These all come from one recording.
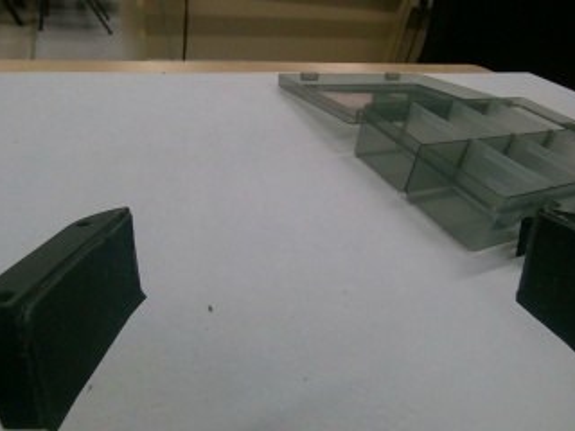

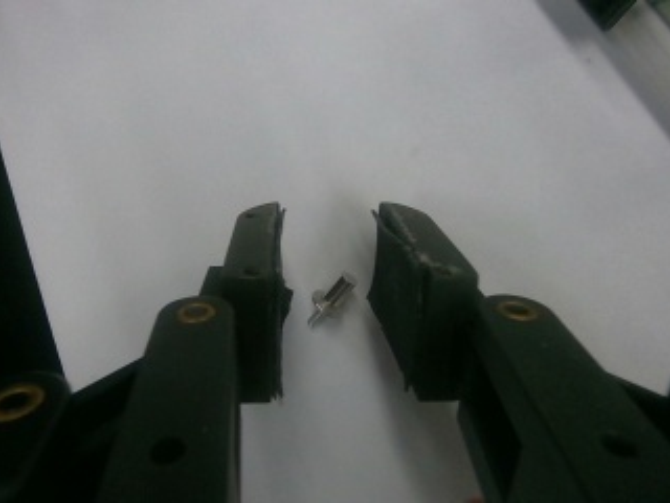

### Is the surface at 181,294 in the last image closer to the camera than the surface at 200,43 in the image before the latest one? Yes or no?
yes

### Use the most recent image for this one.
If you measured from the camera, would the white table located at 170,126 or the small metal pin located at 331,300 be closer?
the small metal pin

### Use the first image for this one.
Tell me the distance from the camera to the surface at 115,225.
8.4 centimetres

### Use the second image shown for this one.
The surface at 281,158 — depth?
12.9 centimetres

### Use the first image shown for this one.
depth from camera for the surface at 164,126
30.4 centimetres

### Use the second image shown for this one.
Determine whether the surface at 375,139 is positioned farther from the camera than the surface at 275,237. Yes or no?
yes

